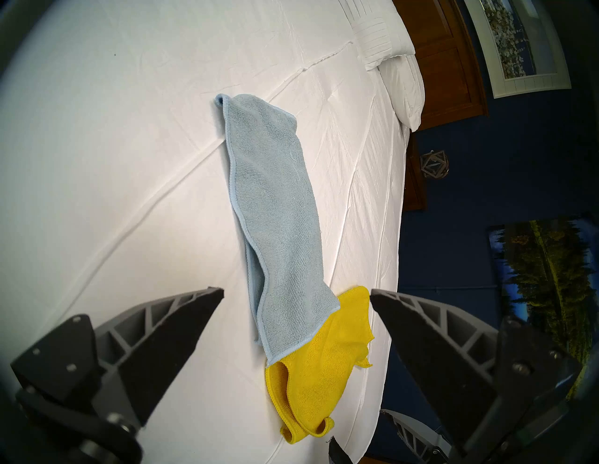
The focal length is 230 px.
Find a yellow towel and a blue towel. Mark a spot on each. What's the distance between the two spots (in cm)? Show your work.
Yellow towel: at (306, 382), depth ~ 24.6 cm
Blue towel: at (292, 302), depth ~ 23.9 cm
Offset across the image ~ 10.0 cm
Depth offset = 24.6 - 23.9 = 0.7 cm
Straight-line distance = sqrt(offset across the image**2 + depth offset**2) = sqrt(10.0**2 + 0.7**2) = 10.0 cm
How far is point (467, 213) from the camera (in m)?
1.523
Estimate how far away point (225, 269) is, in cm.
18.8
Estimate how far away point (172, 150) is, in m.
0.160
